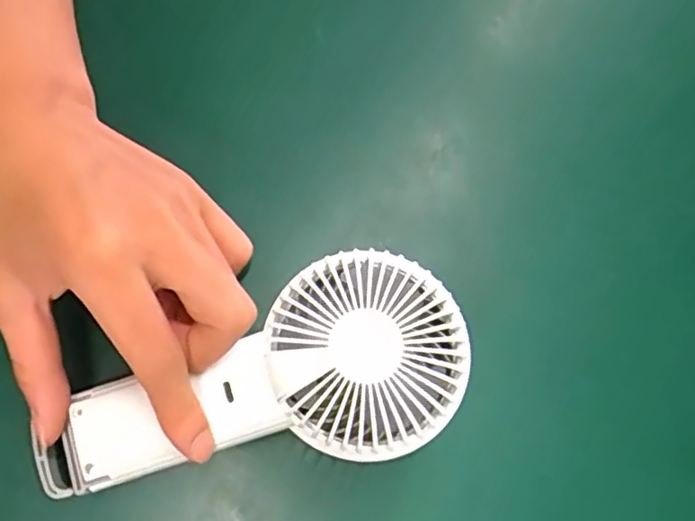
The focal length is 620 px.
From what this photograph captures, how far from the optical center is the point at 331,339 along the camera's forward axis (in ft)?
0.78

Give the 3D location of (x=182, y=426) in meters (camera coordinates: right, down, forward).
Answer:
(-0.061, 0.061, 0.224)

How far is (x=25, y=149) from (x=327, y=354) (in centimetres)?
13.3

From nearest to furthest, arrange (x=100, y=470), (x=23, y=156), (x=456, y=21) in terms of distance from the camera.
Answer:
(x=23, y=156)
(x=100, y=470)
(x=456, y=21)

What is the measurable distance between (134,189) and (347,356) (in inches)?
3.99

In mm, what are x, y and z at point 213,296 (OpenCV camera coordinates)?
(-48, 13, 220)

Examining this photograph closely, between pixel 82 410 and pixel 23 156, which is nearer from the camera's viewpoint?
pixel 23 156

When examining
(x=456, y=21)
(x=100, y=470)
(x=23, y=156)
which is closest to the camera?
(x=23, y=156)

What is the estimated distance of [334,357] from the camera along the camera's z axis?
9.32 inches

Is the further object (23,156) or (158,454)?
(158,454)

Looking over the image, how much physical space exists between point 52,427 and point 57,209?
9.1 centimetres

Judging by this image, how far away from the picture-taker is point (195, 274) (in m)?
0.22

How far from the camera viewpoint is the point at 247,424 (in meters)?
0.24

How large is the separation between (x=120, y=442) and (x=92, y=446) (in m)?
0.01

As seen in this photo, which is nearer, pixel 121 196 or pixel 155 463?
pixel 121 196

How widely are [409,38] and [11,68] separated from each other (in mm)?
251

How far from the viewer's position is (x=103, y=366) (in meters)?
0.27

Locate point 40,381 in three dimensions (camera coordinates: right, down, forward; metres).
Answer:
(-0.120, 0.047, 0.234)

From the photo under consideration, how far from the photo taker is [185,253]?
22.0cm

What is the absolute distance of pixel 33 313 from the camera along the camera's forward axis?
22.9 cm

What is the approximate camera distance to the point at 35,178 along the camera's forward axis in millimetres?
210

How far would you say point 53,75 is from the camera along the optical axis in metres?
0.25

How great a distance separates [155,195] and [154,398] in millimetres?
74
